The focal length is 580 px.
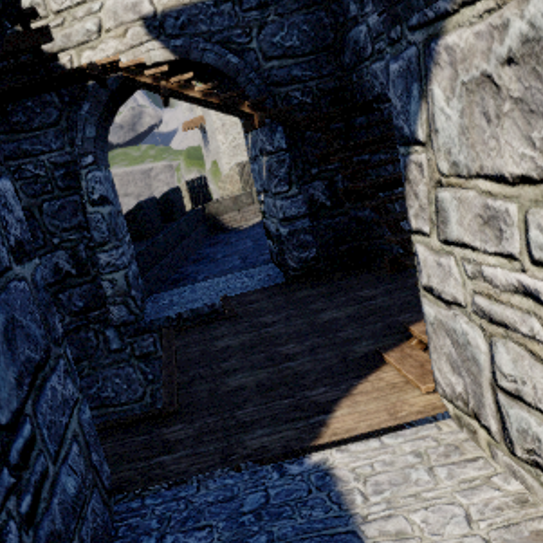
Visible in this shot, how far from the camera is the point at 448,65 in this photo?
11.7ft

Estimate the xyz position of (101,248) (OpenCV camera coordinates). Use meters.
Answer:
(-2.95, -0.38, 9.70)

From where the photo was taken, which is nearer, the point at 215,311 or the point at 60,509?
the point at 60,509

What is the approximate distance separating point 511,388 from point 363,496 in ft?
4.00

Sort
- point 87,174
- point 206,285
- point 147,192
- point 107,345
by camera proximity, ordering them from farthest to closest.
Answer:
point 147,192 > point 206,285 > point 107,345 > point 87,174

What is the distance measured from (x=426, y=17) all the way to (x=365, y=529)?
3132mm

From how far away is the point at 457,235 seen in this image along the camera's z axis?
12.9ft

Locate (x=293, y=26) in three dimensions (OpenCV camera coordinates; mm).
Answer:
(262, -3921, 9968)

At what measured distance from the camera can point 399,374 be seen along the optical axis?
587 centimetres

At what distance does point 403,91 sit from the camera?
422cm

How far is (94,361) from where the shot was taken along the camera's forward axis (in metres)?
10.3

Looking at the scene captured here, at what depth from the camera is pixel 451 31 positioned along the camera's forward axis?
11.3 ft

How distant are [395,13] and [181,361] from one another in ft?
16.4

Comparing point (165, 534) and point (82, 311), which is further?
point (82, 311)

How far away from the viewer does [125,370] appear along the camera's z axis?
10403mm

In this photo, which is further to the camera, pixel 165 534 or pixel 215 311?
pixel 215 311

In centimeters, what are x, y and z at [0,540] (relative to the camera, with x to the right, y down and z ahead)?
(-117, 116, 226)

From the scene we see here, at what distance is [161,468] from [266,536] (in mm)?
1482

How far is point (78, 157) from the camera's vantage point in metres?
9.58

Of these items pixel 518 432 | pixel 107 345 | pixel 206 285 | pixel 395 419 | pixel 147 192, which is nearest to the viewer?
pixel 518 432

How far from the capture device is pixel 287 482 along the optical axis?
4367 millimetres

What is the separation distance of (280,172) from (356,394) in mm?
5318

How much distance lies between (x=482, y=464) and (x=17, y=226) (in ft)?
11.9
